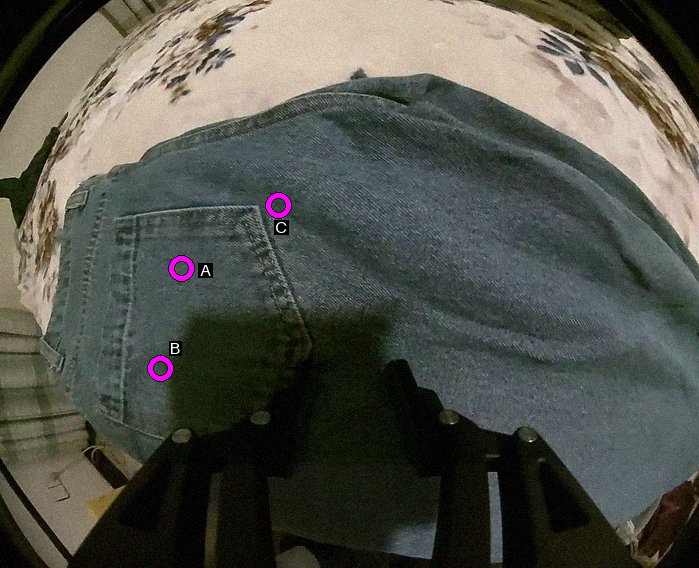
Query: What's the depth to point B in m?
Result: 0.101
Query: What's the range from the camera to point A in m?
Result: 0.108
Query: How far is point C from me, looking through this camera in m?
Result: 0.107
